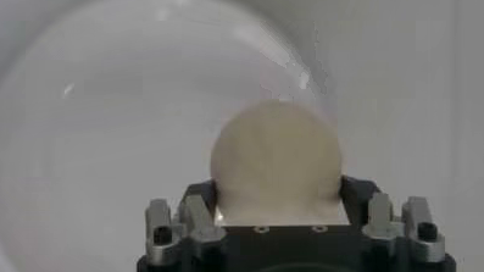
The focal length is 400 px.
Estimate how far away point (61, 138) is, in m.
0.36
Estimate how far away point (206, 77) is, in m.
0.40
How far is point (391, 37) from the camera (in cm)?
46.6
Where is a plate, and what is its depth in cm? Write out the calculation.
Pixel: (88, 145)
Edge pixels: (11, 259), (237, 5)
Size in the image = √((237 - 11)² + (259 - 5)²) = 340 px
Real size ≈ 30.1 cm
Depth = focal length × real size / size in the image = 400 × 30.1 / 340 = 35.4 cm
